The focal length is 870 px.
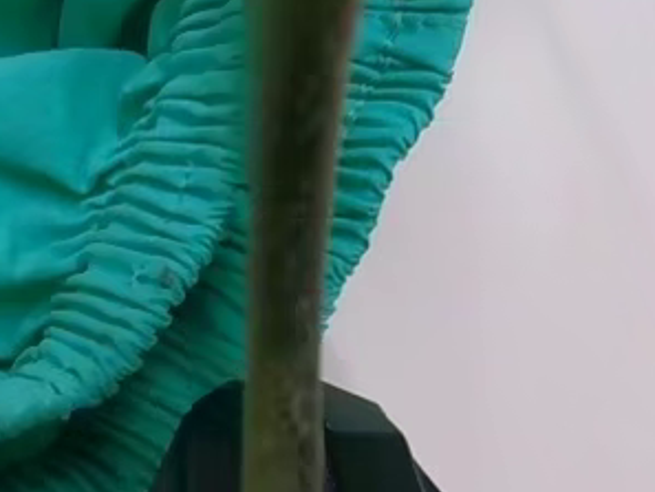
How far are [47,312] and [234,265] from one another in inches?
0.95

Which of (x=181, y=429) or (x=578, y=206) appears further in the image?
(x=578, y=206)

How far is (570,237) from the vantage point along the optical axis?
239mm

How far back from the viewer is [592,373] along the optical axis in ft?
0.74

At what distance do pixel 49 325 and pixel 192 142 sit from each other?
27mm

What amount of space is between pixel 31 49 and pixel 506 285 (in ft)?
0.43

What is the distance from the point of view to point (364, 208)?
0.10 m

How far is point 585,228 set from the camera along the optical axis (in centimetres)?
24.4

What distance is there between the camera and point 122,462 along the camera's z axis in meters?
0.10

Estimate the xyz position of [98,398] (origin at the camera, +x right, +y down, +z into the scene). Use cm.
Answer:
(-2.5, 1.7, 9.2)

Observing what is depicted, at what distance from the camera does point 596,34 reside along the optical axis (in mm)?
276

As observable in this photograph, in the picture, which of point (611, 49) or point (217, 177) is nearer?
point (217, 177)

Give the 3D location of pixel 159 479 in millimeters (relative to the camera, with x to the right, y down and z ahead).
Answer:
(-14, 19, 69)

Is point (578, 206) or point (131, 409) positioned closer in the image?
point (131, 409)

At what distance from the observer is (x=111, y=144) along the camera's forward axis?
0.356 feet

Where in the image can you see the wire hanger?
(283, 234)

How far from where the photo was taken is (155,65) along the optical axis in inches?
4.13
